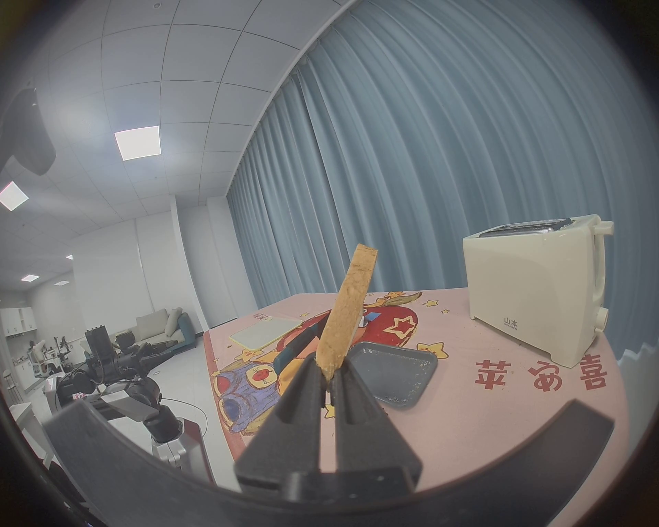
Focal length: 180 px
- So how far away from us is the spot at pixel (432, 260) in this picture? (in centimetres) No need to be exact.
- 94 centimetres.
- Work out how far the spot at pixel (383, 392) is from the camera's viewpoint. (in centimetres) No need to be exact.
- 20 centimetres.
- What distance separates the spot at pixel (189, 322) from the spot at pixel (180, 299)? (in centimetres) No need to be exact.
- 55 centimetres.
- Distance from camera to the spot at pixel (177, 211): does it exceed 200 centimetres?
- Yes.
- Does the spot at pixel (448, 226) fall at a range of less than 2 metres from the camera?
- Yes.
